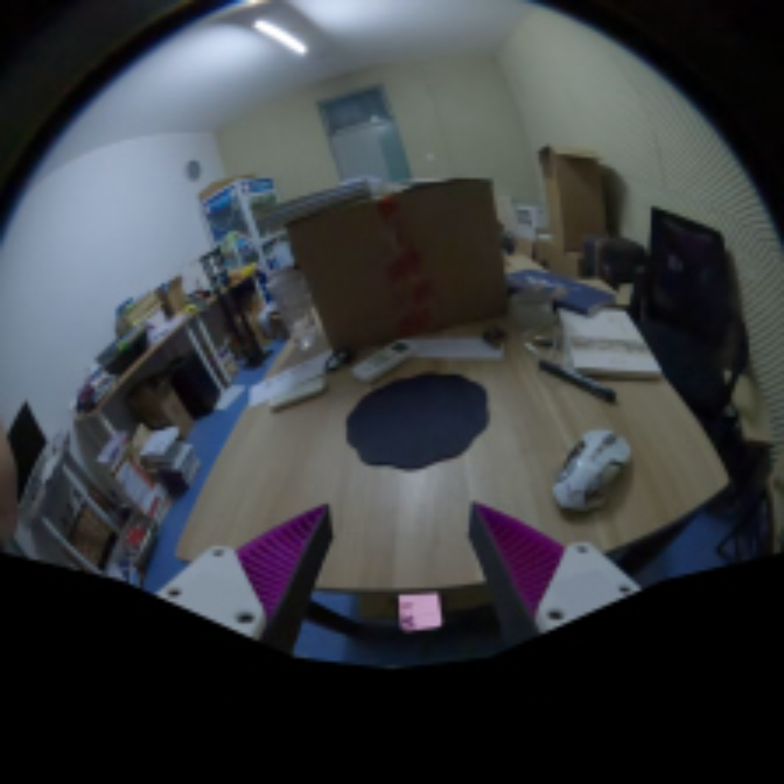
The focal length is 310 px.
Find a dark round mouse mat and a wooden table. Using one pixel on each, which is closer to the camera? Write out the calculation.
Dark round mouse mat: at (418, 421), depth ≈ 44.3 cm
Wooden table: at (334, 484), depth ≈ 38.6 cm
Depths: 38.6 < 44.3
Answer: wooden table
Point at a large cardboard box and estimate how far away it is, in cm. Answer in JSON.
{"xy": [407, 267], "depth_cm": 57.3}
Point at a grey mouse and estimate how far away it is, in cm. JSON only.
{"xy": [596, 467], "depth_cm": 25.8}
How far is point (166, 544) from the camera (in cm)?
111.3
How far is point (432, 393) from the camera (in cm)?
48.8
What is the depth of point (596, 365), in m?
0.41
